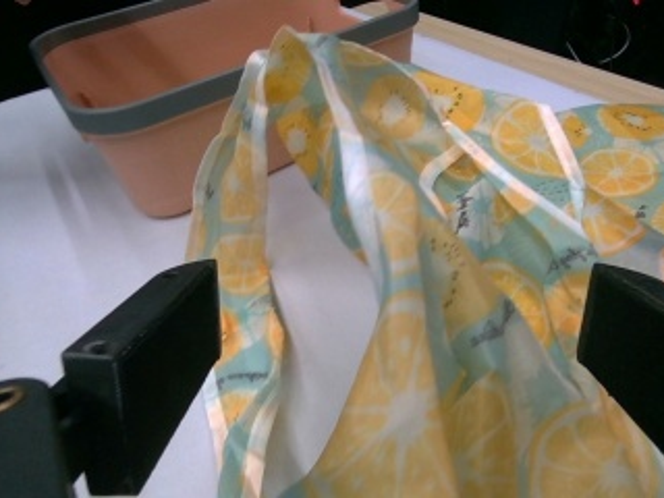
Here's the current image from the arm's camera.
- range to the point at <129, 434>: 64mm
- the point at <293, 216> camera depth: 307mm
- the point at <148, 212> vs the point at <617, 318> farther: The point at <148, 212>
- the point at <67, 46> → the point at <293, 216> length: 229mm
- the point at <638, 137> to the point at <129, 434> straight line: 359mm
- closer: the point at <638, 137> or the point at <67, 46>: The point at <638, 137>
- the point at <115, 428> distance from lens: 63mm
